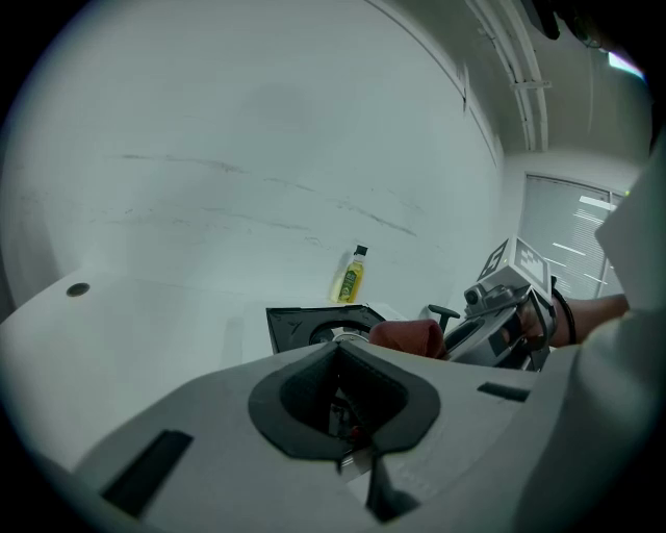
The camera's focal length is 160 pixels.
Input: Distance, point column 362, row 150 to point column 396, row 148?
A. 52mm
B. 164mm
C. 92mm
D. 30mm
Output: B.
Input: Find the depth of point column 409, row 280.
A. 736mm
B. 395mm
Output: A.
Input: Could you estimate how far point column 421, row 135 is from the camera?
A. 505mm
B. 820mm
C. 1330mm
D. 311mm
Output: A.
